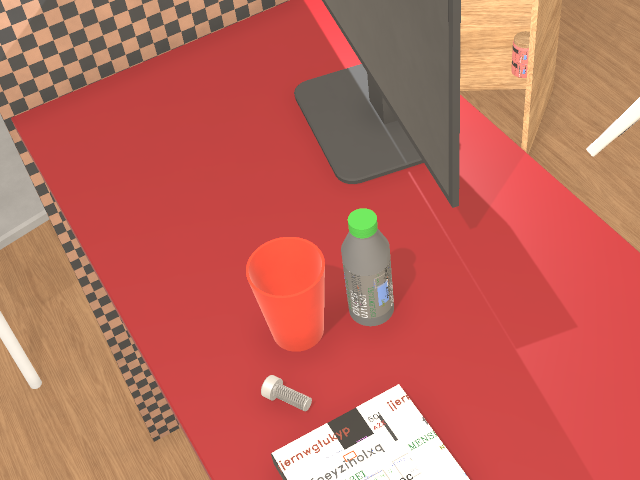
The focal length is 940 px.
Operator: Now find how far the bolt located at (x=284, y=393) is from the surface at (x=468, y=177). I need it in metres. Format: JSON
Robot: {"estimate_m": 0.389}
Operator: distance camera the bolt located at (x=284, y=393)
I need it in metres. Format: JSON
Robot: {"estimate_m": 0.993}
Operator: Work out how far the cup located at (x=290, y=276) is from the bottle located at (x=367, y=270). I need it in metres. Format: JSON
Robot: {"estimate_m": 0.101}
Operator: How far is the surface at (x=370, y=29) from the monitor located at (x=399, y=75), in metres? Format: JSON
Robot: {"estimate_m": 0.092}
Operator: quick q: the cup located at (x=290, y=276) under 2.6 m from the cam? Format: JSON
Robot: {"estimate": true}
